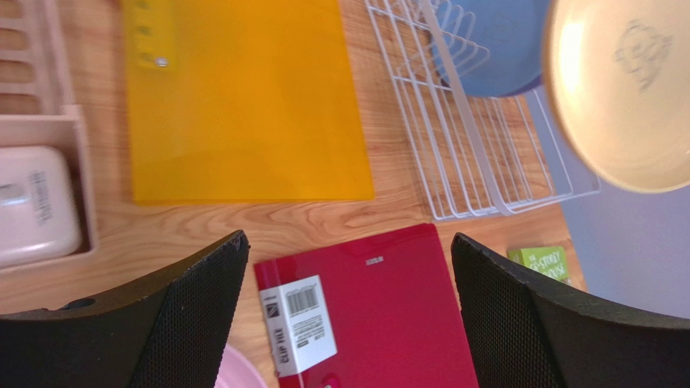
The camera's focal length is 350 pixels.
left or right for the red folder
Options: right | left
right
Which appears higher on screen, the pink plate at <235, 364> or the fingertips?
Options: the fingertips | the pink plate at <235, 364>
the fingertips
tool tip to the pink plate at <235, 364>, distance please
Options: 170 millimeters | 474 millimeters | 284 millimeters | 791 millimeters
170 millimeters
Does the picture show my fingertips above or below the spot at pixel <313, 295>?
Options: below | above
above
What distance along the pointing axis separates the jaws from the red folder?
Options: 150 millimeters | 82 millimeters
82 millimeters
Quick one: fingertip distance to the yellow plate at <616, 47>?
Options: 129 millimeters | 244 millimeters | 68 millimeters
244 millimeters
